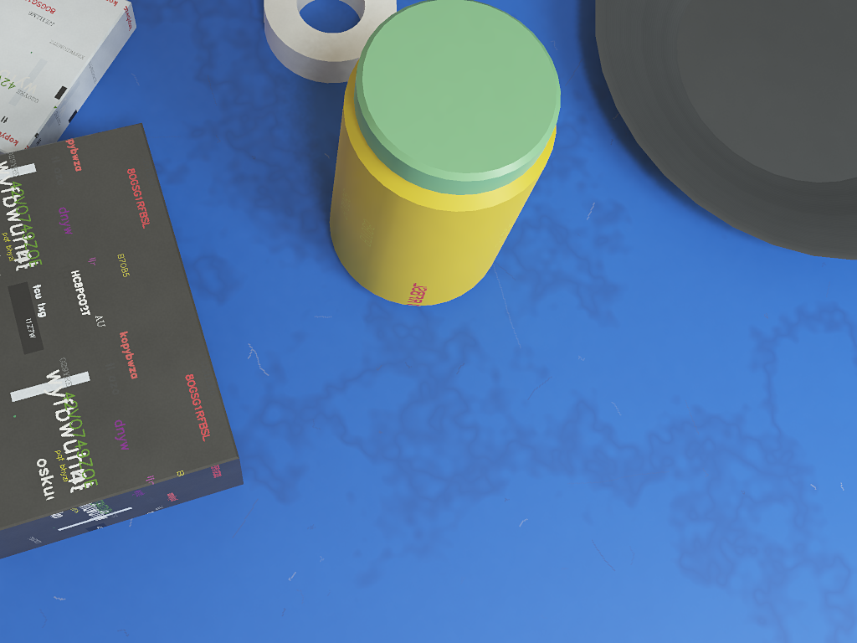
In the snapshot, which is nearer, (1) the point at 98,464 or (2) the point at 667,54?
(1) the point at 98,464

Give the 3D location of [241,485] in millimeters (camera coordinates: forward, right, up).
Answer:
(441, -78, -68)

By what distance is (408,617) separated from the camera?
1.423 feet

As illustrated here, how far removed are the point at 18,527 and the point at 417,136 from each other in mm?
194

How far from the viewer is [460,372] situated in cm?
46.9

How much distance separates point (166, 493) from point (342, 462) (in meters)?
0.078

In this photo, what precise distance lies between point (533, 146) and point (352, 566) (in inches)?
7.44

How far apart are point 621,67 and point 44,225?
273 millimetres

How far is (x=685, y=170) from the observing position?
0.495 m

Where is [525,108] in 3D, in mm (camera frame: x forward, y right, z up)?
(366, 33, 73)

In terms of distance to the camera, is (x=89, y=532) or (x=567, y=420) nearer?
(x=89, y=532)

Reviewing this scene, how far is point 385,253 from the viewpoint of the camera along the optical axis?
422mm

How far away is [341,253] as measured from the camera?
46.3 centimetres

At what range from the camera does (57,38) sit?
0.469 m

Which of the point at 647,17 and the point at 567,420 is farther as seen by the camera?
the point at 647,17

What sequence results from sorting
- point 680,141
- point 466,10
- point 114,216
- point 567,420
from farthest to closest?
point 680,141 → point 567,420 → point 114,216 → point 466,10

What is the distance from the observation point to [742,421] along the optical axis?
18.91 inches

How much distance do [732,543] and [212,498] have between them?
223 mm

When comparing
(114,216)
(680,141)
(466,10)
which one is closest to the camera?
(466,10)

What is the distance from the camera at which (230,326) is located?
1.513 ft

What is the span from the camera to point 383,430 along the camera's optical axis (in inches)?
17.96

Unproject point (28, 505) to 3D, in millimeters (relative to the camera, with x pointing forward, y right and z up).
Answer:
(371, -139, -64)

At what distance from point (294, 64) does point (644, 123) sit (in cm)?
16.6
